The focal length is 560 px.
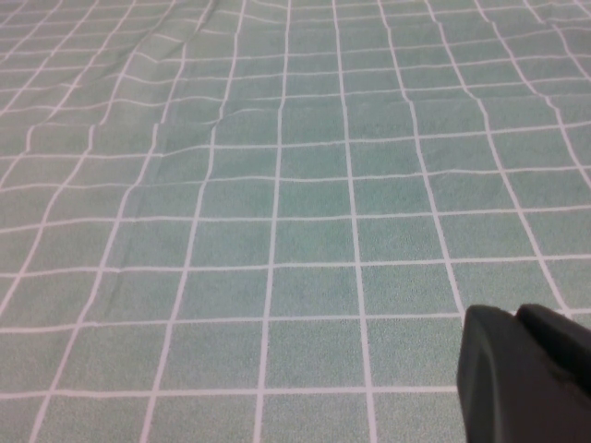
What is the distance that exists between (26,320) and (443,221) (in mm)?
239

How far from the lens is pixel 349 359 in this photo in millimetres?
264

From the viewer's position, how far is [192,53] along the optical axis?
21.25 inches

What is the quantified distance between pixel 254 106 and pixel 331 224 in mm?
161

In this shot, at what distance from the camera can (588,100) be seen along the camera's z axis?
1.333 ft

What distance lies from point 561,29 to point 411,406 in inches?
16.10

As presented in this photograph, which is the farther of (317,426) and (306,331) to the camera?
(306,331)

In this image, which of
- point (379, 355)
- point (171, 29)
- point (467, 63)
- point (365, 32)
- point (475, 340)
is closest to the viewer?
point (475, 340)

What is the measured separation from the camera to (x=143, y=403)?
0.258 meters

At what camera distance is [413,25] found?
1.775 ft

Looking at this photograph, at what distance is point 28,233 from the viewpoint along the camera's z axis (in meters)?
0.356

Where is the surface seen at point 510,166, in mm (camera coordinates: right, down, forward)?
(140, -40, 359)

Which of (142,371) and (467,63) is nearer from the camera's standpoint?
(142,371)

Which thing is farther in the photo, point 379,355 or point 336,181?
point 336,181

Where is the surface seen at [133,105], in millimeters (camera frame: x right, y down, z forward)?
(-134, -104, 473)

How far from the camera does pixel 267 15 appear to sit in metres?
0.593

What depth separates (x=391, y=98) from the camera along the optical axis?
0.440 m

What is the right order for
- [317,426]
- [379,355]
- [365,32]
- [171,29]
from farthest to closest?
[171,29] > [365,32] > [379,355] > [317,426]

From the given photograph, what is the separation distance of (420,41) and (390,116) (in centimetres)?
13.5

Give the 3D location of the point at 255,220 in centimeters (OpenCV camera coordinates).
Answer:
(-2.3, -0.6, 34.5)

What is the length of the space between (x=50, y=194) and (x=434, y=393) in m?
0.285

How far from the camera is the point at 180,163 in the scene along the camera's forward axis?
1.311 ft

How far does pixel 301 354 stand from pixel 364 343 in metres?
0.031
